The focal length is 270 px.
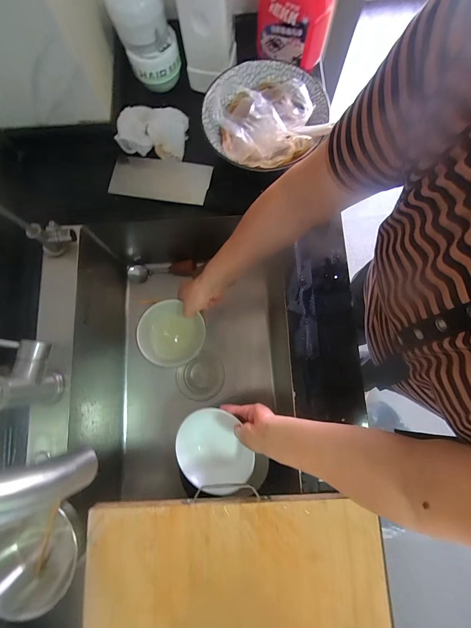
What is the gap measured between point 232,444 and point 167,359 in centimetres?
20.2

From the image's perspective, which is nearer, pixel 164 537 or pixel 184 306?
pixel 164 537

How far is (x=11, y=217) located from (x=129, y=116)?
0.874ft

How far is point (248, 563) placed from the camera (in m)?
0.361

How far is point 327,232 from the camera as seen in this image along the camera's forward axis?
468mm

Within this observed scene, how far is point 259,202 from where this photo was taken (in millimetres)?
382

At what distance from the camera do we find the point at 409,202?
230 mm

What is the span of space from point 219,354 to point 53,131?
0.718 metres

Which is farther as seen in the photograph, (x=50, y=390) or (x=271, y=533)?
(x=50, y=390)

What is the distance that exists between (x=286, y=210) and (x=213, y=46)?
348 mm

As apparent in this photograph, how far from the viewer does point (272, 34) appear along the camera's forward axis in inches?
17.75

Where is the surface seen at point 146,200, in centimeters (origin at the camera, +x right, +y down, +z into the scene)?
(-15.7, -20.0, 48.4)

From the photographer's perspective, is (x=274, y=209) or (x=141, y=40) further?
(x=141, y=40)

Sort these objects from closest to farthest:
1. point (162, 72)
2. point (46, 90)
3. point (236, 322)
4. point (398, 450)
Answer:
point (398, 450)
point (46, 90)
point (162, 72)
point (236, 322)

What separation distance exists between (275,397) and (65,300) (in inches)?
18.16

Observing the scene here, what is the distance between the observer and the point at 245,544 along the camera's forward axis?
0.366 m

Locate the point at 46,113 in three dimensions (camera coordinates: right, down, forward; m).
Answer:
(-0.313, -0.331, 0.453)

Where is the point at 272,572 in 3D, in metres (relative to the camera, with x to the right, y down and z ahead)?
(0.048, 0.337, 0.357)

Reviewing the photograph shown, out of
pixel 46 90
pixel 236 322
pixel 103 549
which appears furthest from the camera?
pixel 236 322

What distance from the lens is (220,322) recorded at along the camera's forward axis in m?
0.924

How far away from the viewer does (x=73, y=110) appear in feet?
1.477

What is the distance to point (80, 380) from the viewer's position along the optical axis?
0.646m

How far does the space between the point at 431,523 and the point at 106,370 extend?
2.180ft
